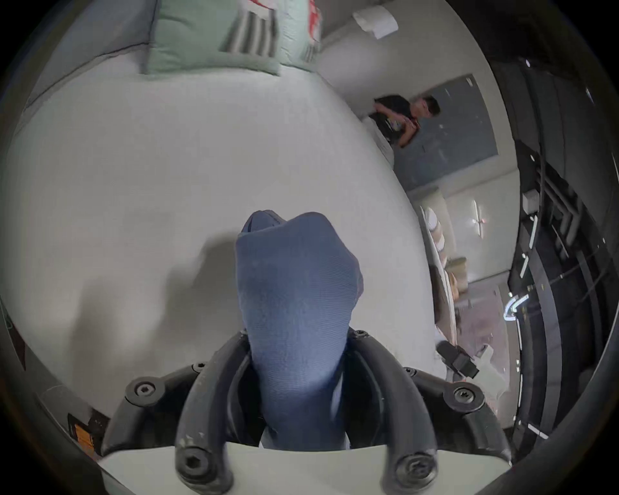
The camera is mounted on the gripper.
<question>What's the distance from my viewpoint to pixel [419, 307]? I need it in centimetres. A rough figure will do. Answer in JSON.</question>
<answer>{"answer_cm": 68}</answer>
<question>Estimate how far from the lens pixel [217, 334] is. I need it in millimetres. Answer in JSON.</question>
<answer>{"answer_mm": 137}</answer>
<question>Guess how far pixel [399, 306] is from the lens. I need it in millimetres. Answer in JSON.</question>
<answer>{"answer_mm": 477}</answer>
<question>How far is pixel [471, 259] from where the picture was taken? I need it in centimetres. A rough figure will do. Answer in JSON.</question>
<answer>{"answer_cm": 358}</answer>
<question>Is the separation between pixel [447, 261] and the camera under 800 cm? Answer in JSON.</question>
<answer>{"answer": true}</answer>
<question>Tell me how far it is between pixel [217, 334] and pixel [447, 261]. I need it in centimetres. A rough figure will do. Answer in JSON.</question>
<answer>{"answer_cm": 532}</answer>
